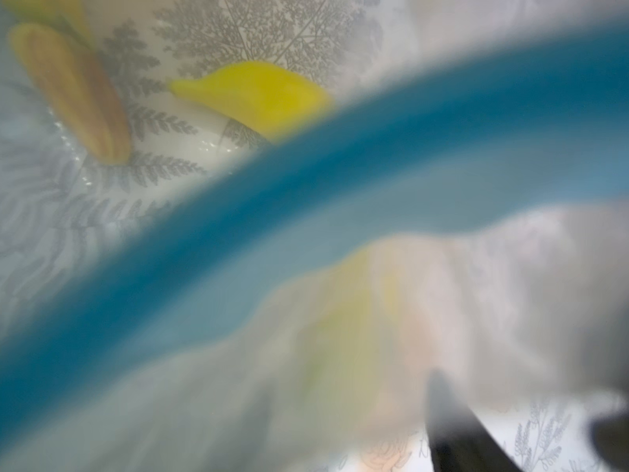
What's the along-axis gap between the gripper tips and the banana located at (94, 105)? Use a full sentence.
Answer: Depth-wise, along the approach, the banana located at (94, 105) lies in front of the fingers by 5.8 cm.
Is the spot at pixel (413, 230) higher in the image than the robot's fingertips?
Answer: Yes.
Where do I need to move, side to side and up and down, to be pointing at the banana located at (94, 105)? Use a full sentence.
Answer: In its own frame, the gripper should go toward the banana located at (94, 105) by 10.4 cm left and 8.3 cm up.
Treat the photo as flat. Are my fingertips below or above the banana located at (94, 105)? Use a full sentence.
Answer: In the photo, the fingertips are below the banana located at (94, 105).
